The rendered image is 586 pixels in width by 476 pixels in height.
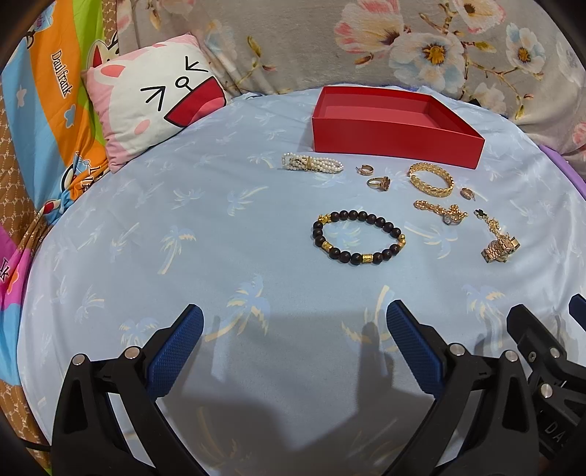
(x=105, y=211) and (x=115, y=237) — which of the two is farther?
(x=105, y=211)

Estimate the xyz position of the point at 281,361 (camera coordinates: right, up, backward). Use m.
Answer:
(-0.007, -0.071, -0.115)

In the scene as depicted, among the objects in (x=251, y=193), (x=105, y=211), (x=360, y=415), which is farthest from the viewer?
(x=105, y=211)

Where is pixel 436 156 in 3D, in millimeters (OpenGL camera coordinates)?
(189, 107, -240)

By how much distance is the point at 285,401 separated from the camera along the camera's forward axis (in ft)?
0.32

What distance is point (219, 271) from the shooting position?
163 millimetres

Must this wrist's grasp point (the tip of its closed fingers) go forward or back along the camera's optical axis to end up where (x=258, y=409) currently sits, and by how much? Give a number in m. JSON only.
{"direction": "back", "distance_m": 0.036}

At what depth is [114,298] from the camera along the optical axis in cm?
15.1

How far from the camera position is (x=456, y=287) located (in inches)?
5.00

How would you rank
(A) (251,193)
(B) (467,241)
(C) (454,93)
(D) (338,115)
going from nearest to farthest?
(B) (467,241) < (A) (251,193) < (D) (338,115) < (C) (454,93)

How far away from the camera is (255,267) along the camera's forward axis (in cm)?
16.3

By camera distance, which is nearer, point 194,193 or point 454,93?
point 194,193

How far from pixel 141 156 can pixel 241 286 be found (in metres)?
0.45

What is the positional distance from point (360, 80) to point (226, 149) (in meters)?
0.44

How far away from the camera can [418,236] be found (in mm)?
165

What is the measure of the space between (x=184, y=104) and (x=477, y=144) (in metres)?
0.58

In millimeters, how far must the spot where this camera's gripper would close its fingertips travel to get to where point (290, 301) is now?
12

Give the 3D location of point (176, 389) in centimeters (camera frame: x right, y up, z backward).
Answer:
(-7.3, -9.4, -10.2)

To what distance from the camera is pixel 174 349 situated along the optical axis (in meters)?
0.07

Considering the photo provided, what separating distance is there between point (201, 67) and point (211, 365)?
0.64 m

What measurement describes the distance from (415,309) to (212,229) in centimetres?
17.7

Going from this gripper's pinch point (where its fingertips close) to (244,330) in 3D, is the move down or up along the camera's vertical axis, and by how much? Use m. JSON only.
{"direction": "down", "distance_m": 0.023}

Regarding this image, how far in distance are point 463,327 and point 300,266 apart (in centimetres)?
12.4

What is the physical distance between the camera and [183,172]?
29.0 cm

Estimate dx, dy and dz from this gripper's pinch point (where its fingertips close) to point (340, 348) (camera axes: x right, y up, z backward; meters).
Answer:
(0.027, -0.029, 0.014)

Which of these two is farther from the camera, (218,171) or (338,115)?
(338,115)

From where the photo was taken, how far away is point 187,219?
8.30 inches
